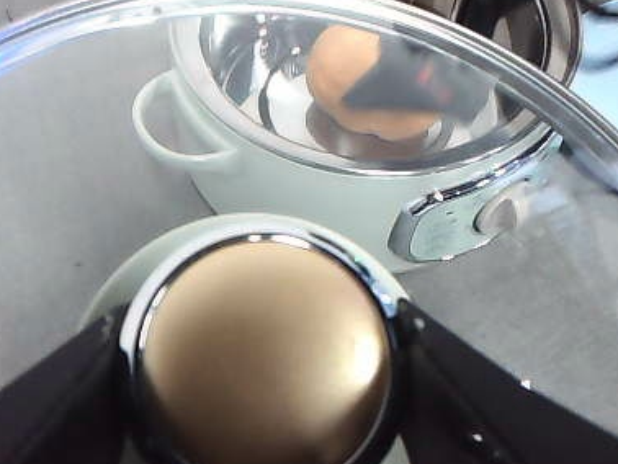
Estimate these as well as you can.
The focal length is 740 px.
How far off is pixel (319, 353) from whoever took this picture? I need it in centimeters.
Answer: 10.8 cm.
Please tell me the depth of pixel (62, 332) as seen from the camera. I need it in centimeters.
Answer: 46.5 cm.
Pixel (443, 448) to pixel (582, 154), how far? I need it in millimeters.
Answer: 106 mm.
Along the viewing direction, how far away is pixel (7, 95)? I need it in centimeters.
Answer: 55.7 cm.
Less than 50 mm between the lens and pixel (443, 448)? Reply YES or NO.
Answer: NO.
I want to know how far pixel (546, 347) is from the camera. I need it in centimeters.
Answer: 47.1 cm.
